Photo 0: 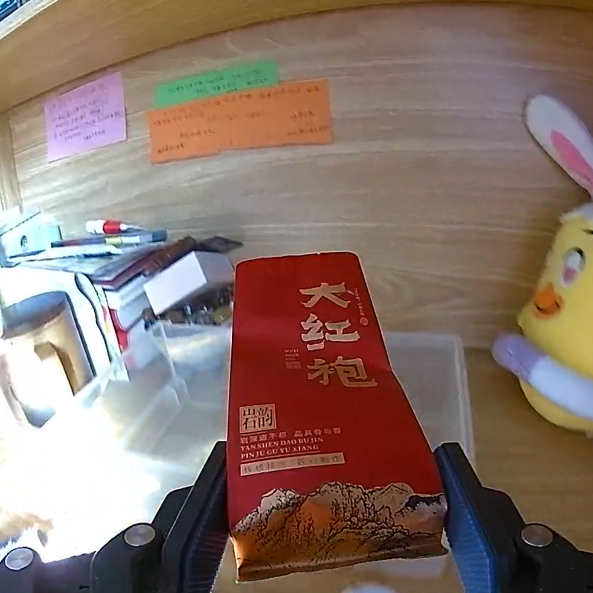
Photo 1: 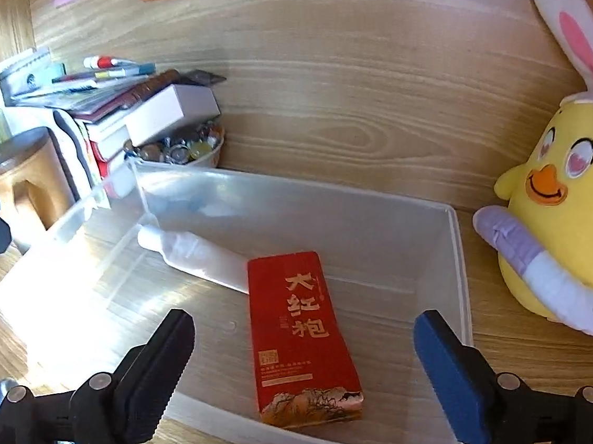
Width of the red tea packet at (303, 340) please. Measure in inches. 2.1
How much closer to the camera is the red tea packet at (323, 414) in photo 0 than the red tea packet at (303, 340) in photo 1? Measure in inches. 2.6
